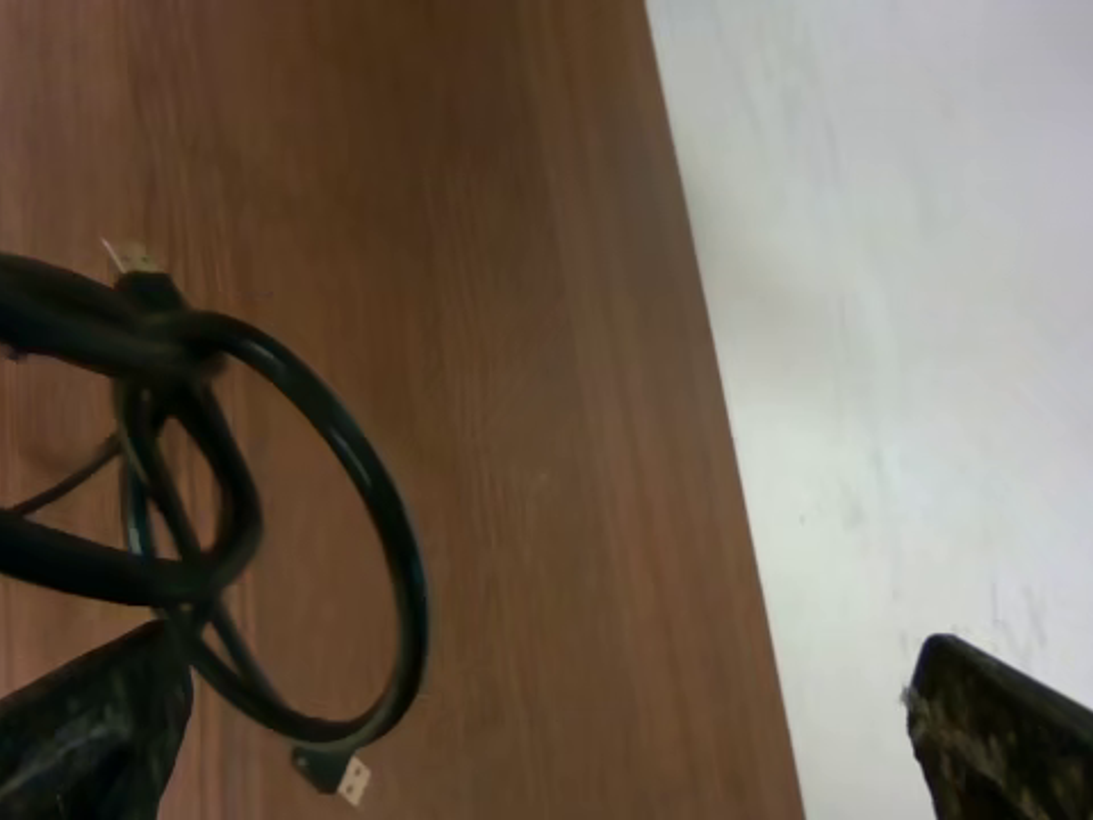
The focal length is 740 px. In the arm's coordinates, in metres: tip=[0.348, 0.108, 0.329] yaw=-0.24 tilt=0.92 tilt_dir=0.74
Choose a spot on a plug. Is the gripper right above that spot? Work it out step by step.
Plug: pixel (349, 782)
Going straight down, the gripper lands at: (150, 638)
Offset right in the image ≈ 0.108 m
Offset up in the image ≈ -0.074 m
Image right, in the arm's axes = (cos(yaw), sin(yaw)) = (cos(-0.24), sin(-0.24)) = (0.971, -0.238)
Image up, in the arm's axes = (-sin(yaw), cos(yaw)) = (0.238, 0.971)
Move = offset right · image right + offset up · image up = 0.108 · (0.971, -0.238) + (-0.074) · (0.238, 0.971) = (0.087, -0.098) m
Target = tip + move = (0.348, 0.108) + (0.087, -0.098) = (0.435, 0.010) m
Distance to move = √(0.087² + (-0.098)²) = 0.131 m
Lined up (within 0.02 m)? 0.131 ≥ 0.02, so no
